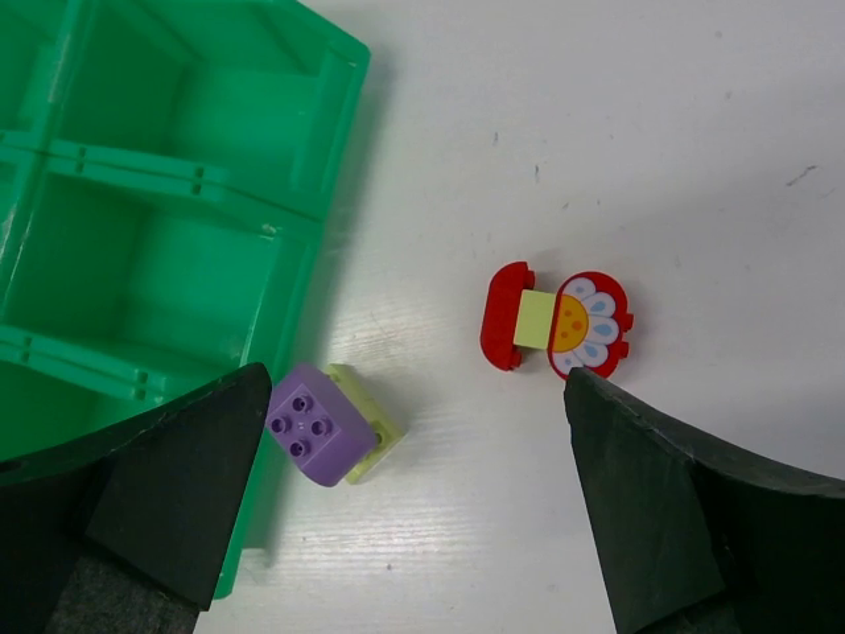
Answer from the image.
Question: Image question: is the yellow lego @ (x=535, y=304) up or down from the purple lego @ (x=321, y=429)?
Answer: up

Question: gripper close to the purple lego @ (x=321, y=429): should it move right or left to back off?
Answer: right

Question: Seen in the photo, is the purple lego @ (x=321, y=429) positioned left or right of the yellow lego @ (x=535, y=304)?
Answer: left

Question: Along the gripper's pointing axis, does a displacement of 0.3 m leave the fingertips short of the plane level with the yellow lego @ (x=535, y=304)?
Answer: no

